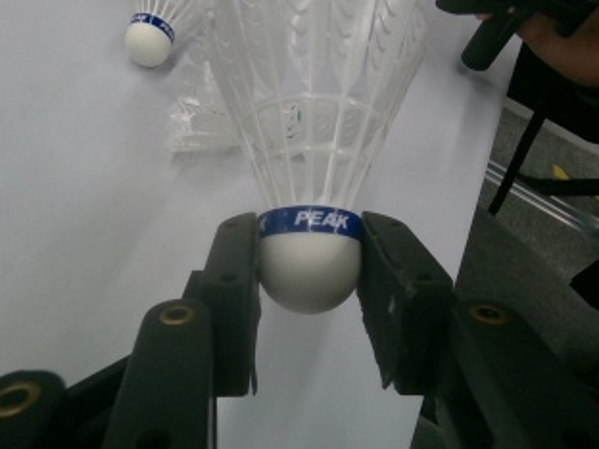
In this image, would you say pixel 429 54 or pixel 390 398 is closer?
pixel 390 398

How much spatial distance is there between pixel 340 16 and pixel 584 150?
185.7 cm

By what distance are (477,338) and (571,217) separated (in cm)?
158.6

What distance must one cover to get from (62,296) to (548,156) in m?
1.68

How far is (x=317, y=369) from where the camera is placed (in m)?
0.20

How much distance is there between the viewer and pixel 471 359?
0.07 meters

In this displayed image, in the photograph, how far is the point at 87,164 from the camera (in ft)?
0.68

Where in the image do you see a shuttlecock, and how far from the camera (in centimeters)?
[308,165], 9.4 centimeters

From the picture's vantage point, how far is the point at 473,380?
2.52 inches

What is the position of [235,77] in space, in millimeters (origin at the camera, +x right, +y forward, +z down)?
(-15, 96, -34)

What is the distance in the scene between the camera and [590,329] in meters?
0.44

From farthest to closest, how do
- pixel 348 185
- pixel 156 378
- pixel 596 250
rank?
pixel 596 250, pixel 348 185, pixel 156 378

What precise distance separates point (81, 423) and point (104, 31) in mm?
258

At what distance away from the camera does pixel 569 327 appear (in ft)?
1.40

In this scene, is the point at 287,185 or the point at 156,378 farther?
the point at 287,185

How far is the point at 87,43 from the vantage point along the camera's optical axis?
9.51 inches

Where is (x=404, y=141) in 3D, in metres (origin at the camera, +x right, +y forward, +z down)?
(0.069, 0.283, -0.056)

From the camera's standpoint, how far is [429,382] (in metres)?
0.08
